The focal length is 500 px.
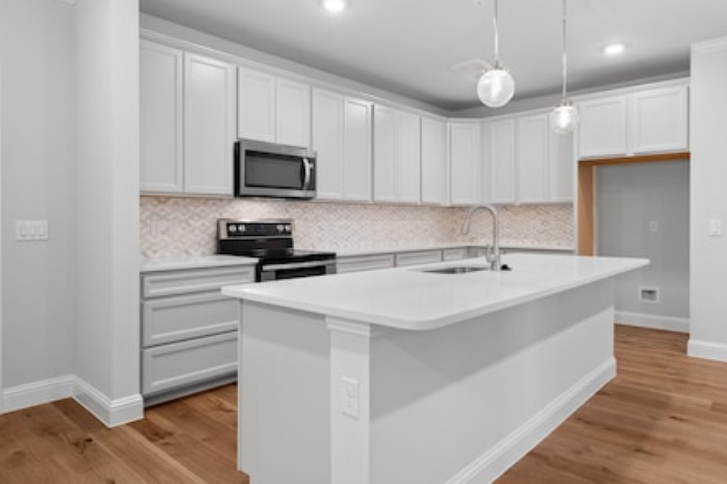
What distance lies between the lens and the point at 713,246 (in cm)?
405

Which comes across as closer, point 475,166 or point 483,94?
point 483,94

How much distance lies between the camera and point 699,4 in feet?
10.9

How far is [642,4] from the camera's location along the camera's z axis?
3340mm

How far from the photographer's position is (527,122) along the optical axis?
559 centimetres

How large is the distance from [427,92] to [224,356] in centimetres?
389

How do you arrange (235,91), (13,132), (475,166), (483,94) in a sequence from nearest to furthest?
(483,94), (13,132), (235,91), (475,166)

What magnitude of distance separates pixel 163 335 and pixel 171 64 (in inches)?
72.7

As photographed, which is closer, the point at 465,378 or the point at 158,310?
the point at 465,378

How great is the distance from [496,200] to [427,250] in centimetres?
115

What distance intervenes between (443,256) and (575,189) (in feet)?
5.25

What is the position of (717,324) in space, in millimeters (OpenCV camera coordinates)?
(2936, 675, 4048)

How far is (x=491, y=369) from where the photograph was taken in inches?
86.3

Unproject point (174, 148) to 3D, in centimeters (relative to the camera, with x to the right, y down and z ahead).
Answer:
(-132, -66, 351)

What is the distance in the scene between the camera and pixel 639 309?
535 centimetres

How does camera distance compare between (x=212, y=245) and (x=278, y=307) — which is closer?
(x=278, y=307)

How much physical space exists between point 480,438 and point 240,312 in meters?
1.15

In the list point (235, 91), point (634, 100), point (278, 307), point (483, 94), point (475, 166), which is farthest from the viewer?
point (475, 166)

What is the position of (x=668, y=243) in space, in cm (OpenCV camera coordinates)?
(319, 1, 509)

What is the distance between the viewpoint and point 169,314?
3161 mm

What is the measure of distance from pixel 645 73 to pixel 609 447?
157 inches

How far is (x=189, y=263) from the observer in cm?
336

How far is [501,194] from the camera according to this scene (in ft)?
19.1
